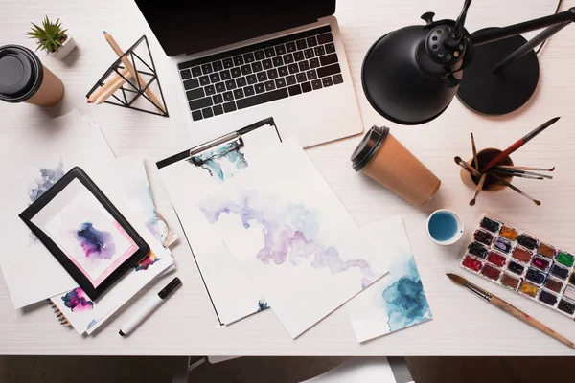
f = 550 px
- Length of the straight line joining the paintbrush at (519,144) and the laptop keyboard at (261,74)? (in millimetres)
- I get 430 mm.
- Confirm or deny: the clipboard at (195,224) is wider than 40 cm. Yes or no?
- No.
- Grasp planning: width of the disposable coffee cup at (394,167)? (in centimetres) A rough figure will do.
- Maybe 7 cm.
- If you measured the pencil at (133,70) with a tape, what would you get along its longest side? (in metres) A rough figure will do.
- 0.16 m, roughly.
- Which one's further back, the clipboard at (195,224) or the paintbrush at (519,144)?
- I think the clipboard.
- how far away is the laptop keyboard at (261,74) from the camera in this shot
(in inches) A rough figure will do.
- 37 in or so.
